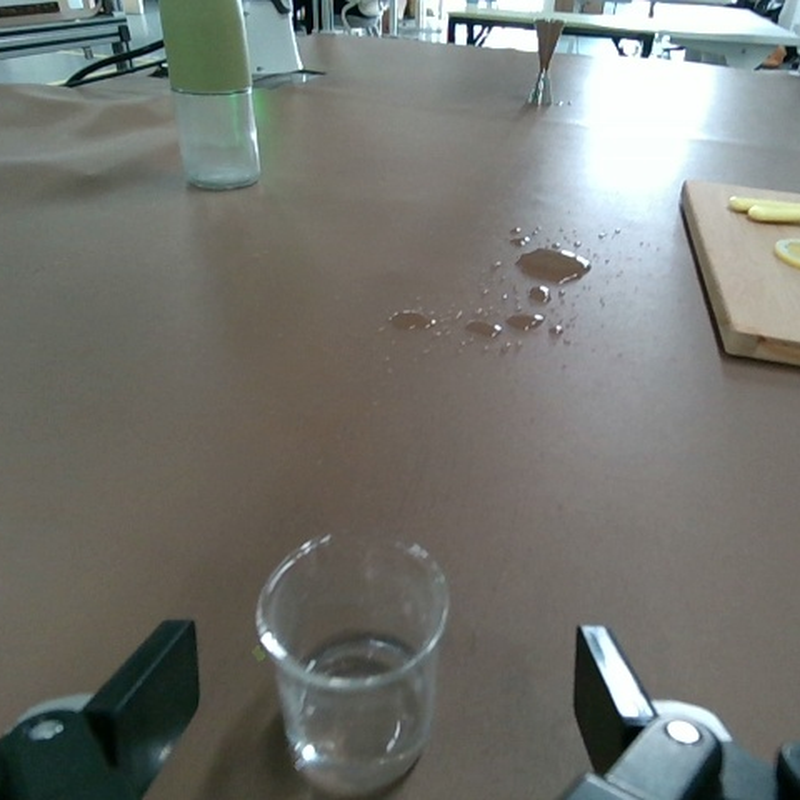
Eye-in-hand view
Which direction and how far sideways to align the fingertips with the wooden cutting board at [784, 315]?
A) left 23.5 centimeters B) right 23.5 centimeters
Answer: B
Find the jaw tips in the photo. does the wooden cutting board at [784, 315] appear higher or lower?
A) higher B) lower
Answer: A
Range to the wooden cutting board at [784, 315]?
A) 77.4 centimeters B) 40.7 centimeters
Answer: B
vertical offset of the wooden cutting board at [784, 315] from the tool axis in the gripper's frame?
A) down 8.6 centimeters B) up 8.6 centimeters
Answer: B
